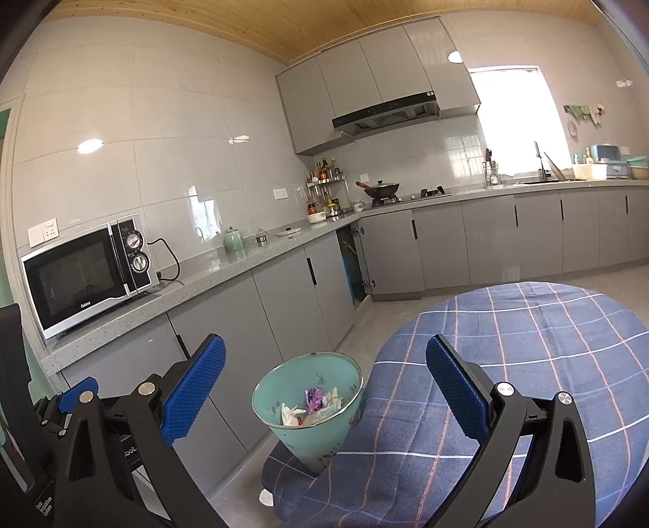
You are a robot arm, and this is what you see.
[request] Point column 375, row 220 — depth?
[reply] 1912 millimeters
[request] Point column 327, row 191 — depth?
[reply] 2551 millimeters
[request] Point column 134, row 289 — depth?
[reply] 631 millimeters
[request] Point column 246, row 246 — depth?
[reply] 1504 millimeters
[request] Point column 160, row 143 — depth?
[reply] 1099 millimeters
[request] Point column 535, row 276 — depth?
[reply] 1430 millimeters
